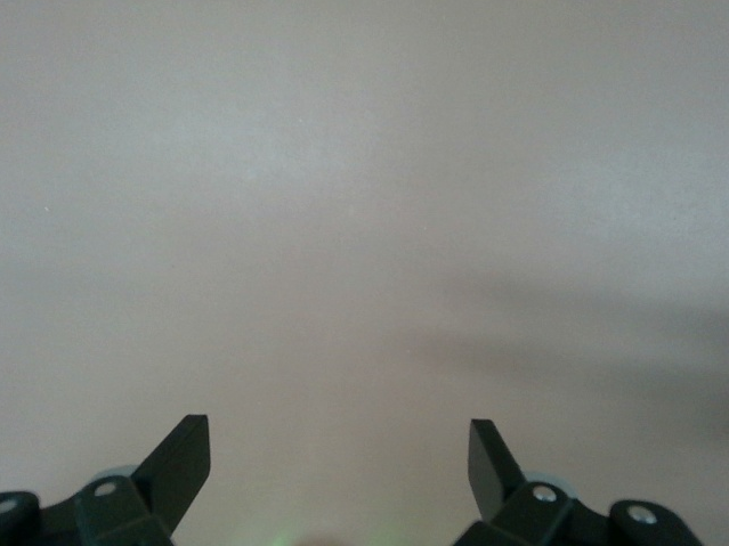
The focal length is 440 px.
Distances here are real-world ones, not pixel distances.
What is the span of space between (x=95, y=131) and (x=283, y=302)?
0.35 metres

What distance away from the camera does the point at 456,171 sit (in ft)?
1.92

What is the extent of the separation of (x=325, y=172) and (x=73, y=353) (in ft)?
1.52

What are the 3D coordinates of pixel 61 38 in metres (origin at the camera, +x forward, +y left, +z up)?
(0.593, 0.406, 0.314)

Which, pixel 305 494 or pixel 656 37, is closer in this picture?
pixel 656 37

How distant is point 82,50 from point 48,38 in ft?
0.16

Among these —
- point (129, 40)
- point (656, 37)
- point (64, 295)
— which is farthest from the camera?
point (64, 295)

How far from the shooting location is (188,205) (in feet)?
2.02

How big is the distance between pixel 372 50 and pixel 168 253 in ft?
1.28

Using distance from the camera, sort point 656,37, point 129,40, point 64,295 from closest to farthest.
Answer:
point 656,37 < point 129,40 < point 64,295

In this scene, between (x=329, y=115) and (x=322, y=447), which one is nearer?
(x=329, y=115)

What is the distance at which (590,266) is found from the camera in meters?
0.59

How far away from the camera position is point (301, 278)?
61.8 cm

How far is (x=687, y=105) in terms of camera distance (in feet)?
1.83

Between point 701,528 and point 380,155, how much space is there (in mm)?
705

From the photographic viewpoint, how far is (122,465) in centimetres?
67.6

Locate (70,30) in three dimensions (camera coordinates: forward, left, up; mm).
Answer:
(591, 392, 324)

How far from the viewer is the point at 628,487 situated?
2.071 feet

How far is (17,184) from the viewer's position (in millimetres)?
624

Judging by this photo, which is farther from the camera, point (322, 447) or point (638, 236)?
point (322, 447)

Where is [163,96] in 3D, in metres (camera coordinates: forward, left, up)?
(0.596, 0.271, 0.239)

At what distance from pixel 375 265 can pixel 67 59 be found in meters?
0.50

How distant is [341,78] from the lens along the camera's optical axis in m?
0.58
